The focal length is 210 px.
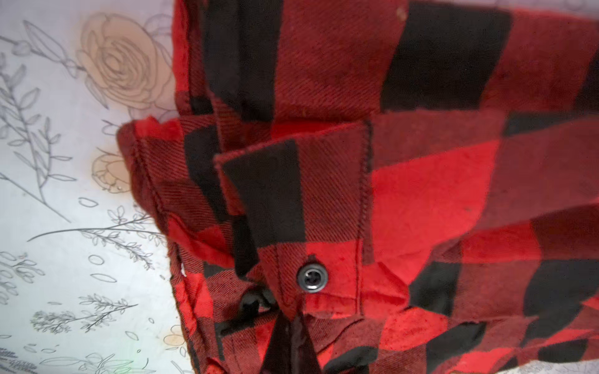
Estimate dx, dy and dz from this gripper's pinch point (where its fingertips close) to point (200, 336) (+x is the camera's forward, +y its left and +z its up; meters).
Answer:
(0.031, 0.055, -0.030)

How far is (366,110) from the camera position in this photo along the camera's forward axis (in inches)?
2.76

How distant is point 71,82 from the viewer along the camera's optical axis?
0.236 ft

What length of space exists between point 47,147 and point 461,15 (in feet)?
0.49

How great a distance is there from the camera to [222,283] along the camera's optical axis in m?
0.11

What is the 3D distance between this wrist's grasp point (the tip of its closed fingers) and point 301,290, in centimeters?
2.3

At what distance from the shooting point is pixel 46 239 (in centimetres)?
9.4

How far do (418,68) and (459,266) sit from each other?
0.09 metres

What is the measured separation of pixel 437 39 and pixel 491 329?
0.16 metres

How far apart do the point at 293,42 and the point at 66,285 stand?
150mm

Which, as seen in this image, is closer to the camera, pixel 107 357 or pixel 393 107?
pixel 393 107

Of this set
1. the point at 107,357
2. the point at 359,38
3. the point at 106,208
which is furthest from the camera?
the point at 107,357

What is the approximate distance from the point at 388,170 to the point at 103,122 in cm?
10.4

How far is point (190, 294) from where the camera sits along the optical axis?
0.371ft

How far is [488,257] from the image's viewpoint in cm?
9.6

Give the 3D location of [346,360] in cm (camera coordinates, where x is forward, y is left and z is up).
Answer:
(13.6, -3.5, -10.2)

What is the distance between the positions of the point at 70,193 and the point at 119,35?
6.4 cm

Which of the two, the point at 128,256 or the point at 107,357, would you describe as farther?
the point at 107,357

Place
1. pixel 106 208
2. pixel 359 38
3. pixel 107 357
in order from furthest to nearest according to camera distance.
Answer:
pixel 107 357, pixel 106 208, pixel 359 38

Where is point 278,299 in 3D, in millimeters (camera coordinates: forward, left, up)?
(80, 6, -38)

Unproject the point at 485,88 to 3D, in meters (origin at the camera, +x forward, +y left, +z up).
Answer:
(0.071, -0.066, 0.033)

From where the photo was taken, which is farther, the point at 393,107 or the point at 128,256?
the point at 128,256

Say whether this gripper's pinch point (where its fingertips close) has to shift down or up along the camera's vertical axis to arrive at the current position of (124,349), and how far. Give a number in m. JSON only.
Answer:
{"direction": "down", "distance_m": 0.041}

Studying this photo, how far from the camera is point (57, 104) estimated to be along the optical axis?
7.4 centimetres

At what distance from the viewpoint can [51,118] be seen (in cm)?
7.5

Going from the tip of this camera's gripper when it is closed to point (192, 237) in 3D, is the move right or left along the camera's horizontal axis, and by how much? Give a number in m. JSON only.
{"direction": "left", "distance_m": 0.040}

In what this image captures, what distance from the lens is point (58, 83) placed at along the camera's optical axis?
0.07 m
